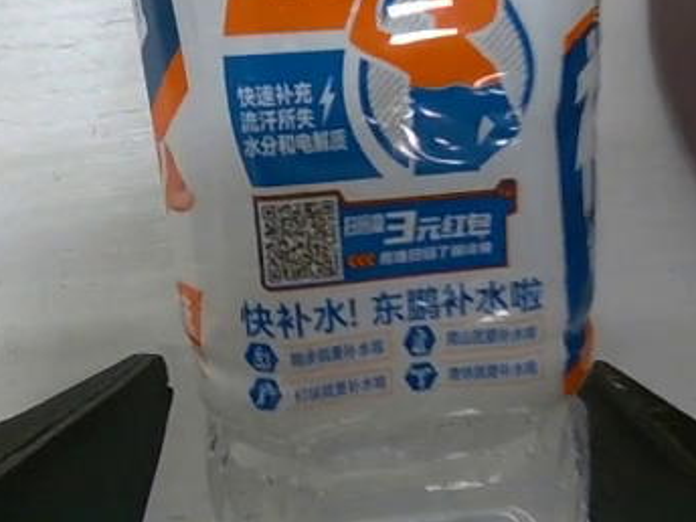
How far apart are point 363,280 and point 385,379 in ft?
0.048

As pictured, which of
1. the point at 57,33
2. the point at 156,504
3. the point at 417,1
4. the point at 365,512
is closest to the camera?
the point at 417,1

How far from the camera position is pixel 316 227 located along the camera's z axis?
0.323 ft

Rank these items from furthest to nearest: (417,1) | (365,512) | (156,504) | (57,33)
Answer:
1. (156,504)
2. (57,33)
3. (365,512)
4. (417,1)

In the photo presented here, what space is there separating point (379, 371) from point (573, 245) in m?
0.031

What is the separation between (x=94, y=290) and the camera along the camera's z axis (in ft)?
0.547

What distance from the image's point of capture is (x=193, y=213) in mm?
102

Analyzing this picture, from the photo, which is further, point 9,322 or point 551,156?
point 9,322

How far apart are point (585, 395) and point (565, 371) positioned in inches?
1.16

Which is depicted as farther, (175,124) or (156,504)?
(156,504)

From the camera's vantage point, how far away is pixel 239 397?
0.107 meters

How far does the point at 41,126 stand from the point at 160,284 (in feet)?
0.126

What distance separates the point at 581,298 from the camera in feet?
0.356

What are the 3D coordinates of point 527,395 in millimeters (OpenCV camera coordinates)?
(25, 19, 110)

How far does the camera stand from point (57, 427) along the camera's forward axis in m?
0.106

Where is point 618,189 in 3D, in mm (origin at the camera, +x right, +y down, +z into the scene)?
(61, -16, 176)

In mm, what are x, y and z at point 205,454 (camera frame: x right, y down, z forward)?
(-32, 44, 181)

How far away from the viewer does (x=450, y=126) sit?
9.6 centimetres

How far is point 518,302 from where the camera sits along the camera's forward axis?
0.104m

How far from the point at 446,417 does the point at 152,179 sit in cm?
8.3

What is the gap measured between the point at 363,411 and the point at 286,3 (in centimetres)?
5.3

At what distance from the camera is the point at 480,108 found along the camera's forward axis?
0.096 m

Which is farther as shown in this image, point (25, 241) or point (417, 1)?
point (25, 241)
